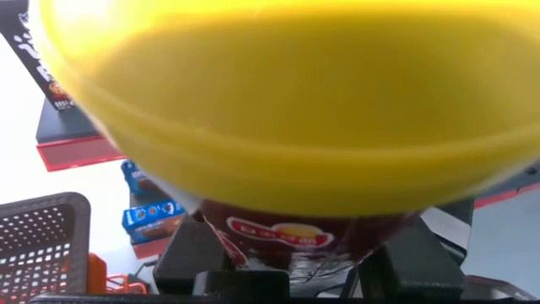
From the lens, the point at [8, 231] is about 36.2 cm away.
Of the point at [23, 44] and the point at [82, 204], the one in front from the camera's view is the point at [23, 44].
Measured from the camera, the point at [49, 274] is 37.7 cm away.
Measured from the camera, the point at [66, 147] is 36.3 cm away.
